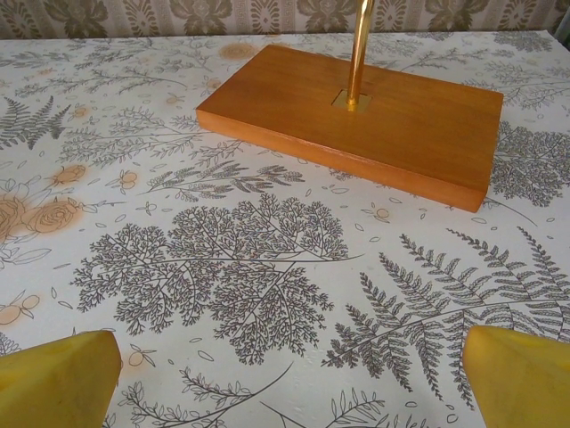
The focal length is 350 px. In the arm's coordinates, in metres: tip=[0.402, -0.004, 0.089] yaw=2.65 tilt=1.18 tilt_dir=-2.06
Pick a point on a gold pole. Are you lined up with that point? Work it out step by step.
Gold pole: pixel (361, 45)
Where the gripper would land, going straight down: (295, 413)
Gap right in the picture ≈ 0.052 m
Gap up in the picture ≈ 0.207 m
Picture right, in the arm's axes = (cos(yaw), sin(yaw)) = (cos(2.65), sin(2.65)) = (-0.882, 0.472)
Picture up, in the arm's axes = (-sin(yaw), cos(yaw)) = (-0.472, -0.882)
Move = gap right × picture right + gap up × picture up = 0.052 × (-0.882, 0.472) + 0.207 × (-0.472, -0.882) = (-0.144, -0.158) m
Goal = tip + move = (0.402, -0.004) + (-0.144, -0.158) = (0.258, -0.162) m
Distance to move = √((-0.144)² + (-0.158)²) = 0.214 m
Lined up (within 0.02 m)? 0.214 ≥ 0.02, so no
